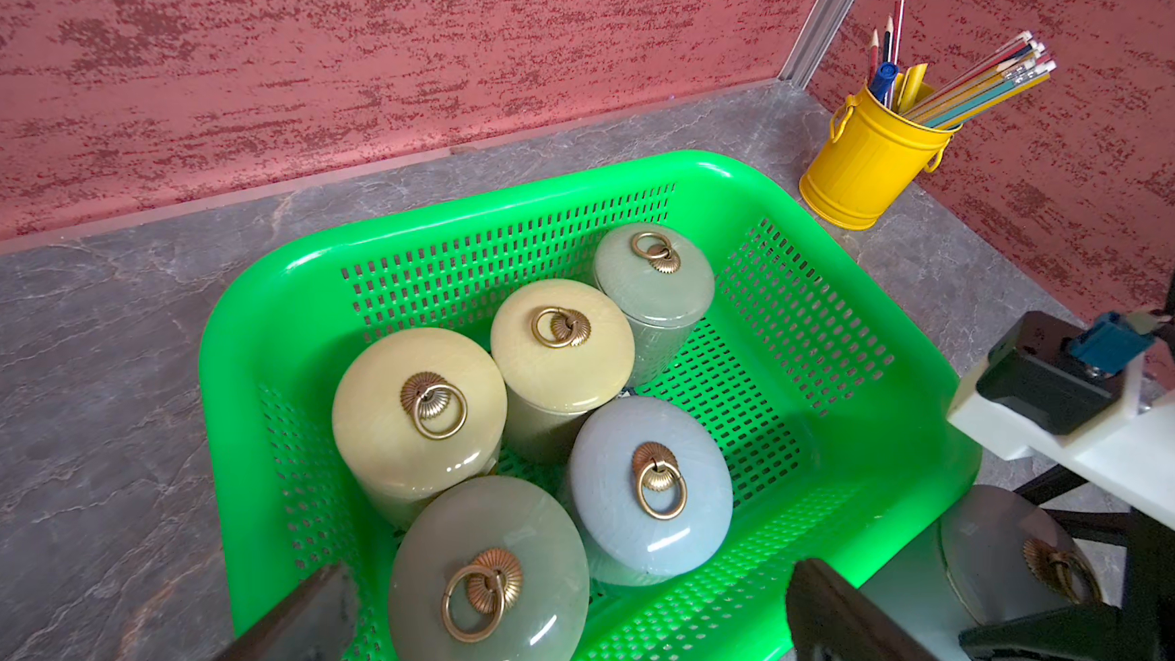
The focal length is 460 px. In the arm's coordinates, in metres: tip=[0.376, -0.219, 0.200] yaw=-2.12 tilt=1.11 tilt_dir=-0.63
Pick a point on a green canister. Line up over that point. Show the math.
Green canister: pixel (487, 653)
Spot straight below the gripper: (527, 629)
Error right in the image ≈ -0.015 m
Error up in the image ≈ -0.007 m
Image right, in the arm's axes = (cos(yaw), sin(yaw)) = (cos(-2.12), sin(-2.12)) = (-0.522, -0.853)
Image up, in the arm's axes = (-sin(yaw), cos(yaw)) = (0.853, -0.522)
Move = error right × image right + error up × image up = -0.015 × (-0.522, -0.853) + (-0.007) × (0.853, -0.522) = (0.002, 0.016) m
Goal = tip + move = (0.376, -0.219) + (0.002, 0.016) = (0.378, -0.203) m
Length of the move = √(0.002² + 0.016²) = 0.016 m
Lined up before the move (within 0.02 m)? 0.016 < 0.02, so yes
